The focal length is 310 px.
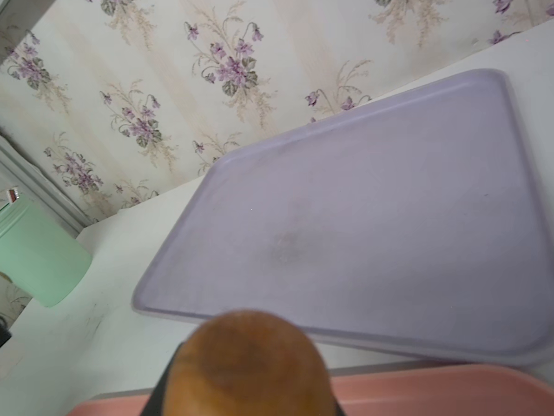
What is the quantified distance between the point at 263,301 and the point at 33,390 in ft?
1.07

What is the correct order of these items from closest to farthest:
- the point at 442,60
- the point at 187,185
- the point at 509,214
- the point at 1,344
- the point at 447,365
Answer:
the point at 447,365 → the point at 509,214 → the point at 1,344 → the point at 442,60 → the point at 187,185

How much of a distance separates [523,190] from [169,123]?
480 mm

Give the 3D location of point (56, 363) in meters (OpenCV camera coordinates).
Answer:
(-0.280, 0.183, 0.378)

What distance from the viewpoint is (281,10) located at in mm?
401

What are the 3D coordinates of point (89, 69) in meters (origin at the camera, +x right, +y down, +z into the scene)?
(-0.323, -0.223, 0.486)

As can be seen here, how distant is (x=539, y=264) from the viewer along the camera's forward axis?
200 millimetres

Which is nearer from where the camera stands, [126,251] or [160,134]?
[126,251]

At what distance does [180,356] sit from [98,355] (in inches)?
13.91

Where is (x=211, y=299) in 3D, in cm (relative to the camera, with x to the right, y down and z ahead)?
(-6.6, 8.3, 30.9)

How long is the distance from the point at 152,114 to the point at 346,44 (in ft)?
1.10

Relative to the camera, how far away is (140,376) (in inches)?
11.53

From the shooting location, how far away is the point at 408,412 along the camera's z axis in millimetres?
182

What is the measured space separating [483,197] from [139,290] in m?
0.36

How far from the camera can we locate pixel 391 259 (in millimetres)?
246

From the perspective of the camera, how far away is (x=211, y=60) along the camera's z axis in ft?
1.48

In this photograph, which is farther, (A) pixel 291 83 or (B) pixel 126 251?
(B) pixel 126 251

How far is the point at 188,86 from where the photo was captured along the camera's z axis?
18.96 inches

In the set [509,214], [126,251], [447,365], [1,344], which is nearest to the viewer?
[447,365]

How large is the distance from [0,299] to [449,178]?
76.4 cm

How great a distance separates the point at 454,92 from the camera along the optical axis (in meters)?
0.34

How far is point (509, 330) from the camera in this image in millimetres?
186

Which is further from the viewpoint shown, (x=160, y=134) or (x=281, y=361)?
(x=160, y=134)
